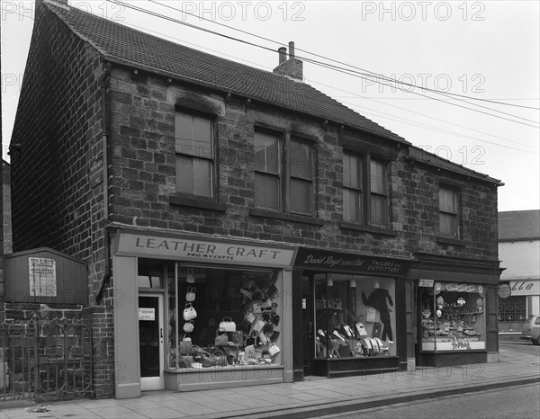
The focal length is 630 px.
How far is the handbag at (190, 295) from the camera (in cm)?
1393.0
